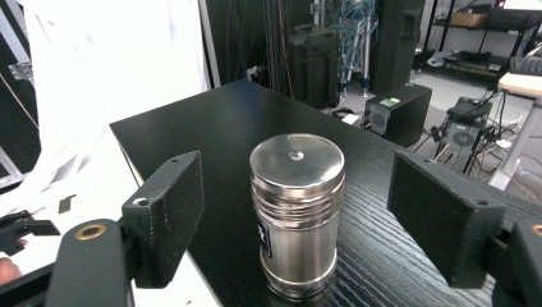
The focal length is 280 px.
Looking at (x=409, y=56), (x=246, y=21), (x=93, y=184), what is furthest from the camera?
(x=409, y=56)

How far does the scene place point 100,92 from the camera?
1562 millimetres

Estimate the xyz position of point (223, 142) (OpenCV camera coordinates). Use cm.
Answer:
(-4.8, -1.0, 28.3)

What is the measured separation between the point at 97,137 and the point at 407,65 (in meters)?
2.329

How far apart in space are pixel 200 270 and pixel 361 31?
2.341 metres

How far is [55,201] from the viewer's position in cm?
58.5

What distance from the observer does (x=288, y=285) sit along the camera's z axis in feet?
0.460

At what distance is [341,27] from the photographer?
2099mm

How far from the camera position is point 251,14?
6.408ft

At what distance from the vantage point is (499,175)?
4.623 ft

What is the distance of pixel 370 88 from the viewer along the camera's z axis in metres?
2.477

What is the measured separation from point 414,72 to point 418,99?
54.26 inches

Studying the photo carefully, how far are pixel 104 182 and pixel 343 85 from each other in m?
2.097

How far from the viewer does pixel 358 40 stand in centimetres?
216.6

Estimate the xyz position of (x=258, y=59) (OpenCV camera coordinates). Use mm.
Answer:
(-91, -717, 2132)

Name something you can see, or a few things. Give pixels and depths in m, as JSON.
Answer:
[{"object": "canister", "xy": [297, 218], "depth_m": 0.112}]

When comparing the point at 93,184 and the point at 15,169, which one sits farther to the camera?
the point at 15,169

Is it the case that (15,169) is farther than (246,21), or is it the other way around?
(246,21)
